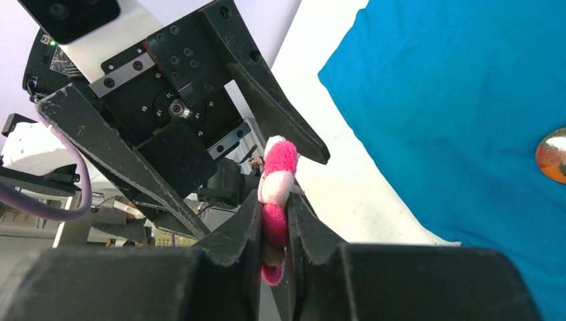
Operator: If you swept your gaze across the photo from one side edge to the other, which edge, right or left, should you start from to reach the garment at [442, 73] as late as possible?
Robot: Left
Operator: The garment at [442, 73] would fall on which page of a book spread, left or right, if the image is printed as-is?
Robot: Right
